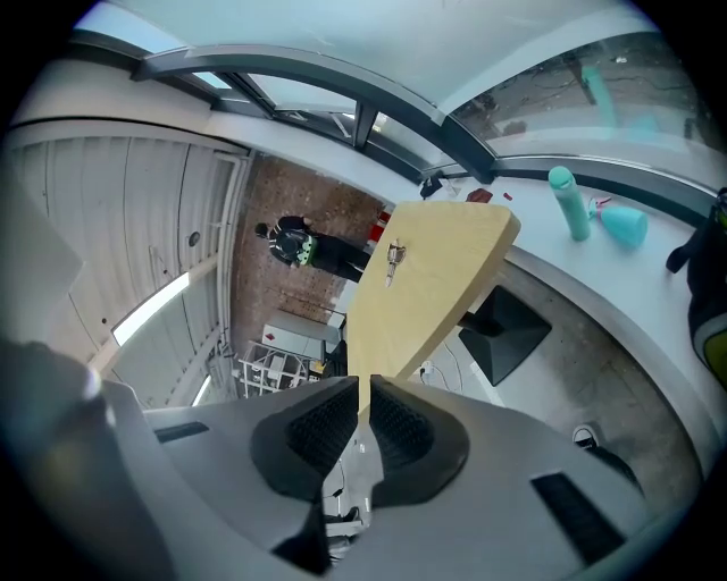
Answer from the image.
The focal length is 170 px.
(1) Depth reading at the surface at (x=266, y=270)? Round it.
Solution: 3.1m
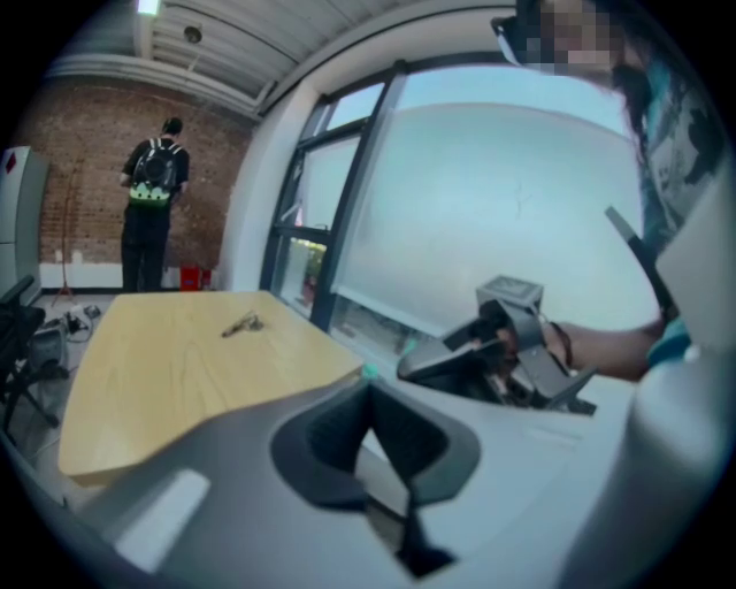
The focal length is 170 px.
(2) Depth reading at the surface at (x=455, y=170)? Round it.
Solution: 0.7m
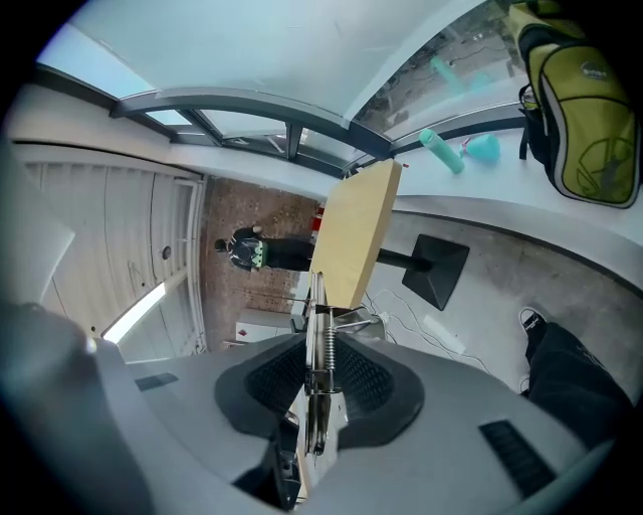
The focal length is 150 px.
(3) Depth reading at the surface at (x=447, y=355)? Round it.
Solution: 0.7m
